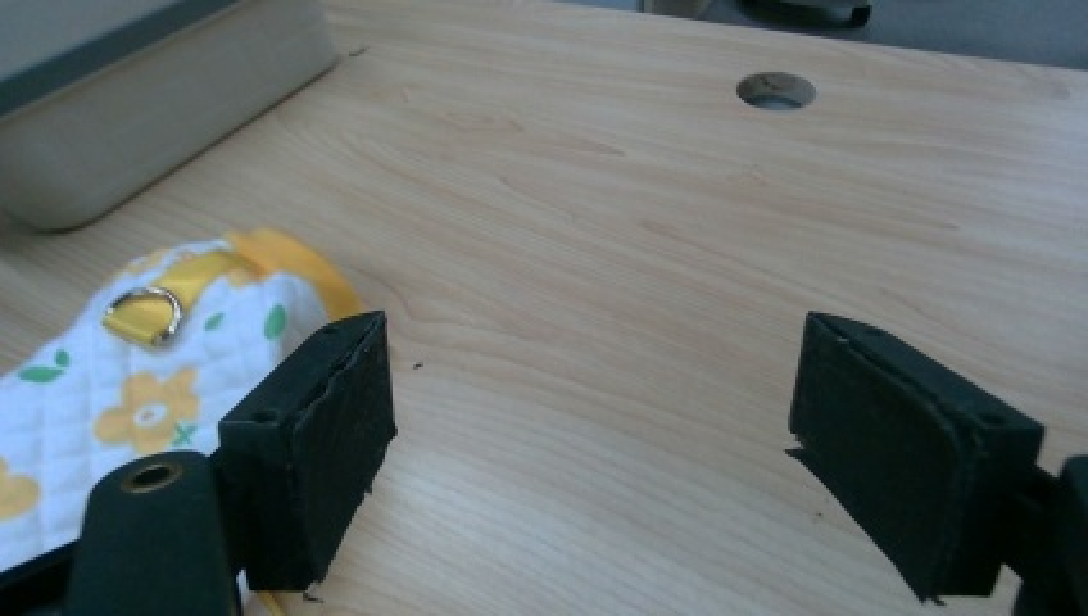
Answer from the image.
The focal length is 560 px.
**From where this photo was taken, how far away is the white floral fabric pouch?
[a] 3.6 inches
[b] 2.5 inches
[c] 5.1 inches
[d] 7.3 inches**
d

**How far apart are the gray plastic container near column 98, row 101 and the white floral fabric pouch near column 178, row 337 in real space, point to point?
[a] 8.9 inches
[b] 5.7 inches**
a

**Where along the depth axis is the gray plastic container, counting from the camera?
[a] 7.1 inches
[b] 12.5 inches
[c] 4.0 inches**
b

